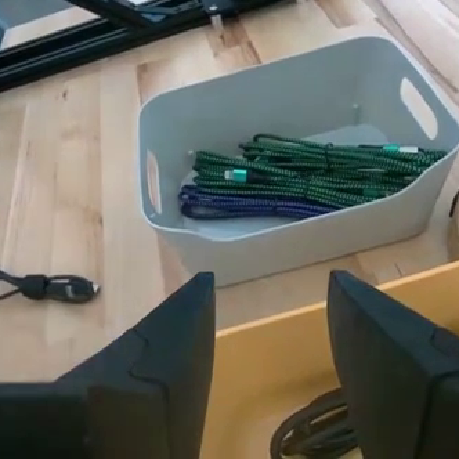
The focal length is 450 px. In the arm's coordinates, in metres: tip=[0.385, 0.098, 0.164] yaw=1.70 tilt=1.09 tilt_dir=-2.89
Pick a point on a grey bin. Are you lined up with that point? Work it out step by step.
Grey bin: pixel (278, 93)
Where the gripper would land, going straight down: (323, 440)
Error right in the picture ≈ -0.001 m
Error up in the picture ≈ 0.244 m
Picture right, in the arm's axes = (cos(yaw), sin(yaw)) = (cos(1.70), sin(1.70)) = (-0.129, 0.992)
Picture up, in the arm's axes = (-sin(yaw), cos(yaw)) = (-0.992, -0.129)
Move = error right · picture right + error up · picture up = -0.001 · (-0.129, 0.992) + 0.244 · (-0.992, -0.129) = (-0.242, -0.032) m
Target = tip + move = (0.385, 0.098) + (-0.242, -0.032) = (0.143, 0.066) m
Length of the move = √((-0.242)² + (-0.032)²) = 0.244 m
Lined up (within 0.02 m)? 0.244 ≥ 0.02, so no
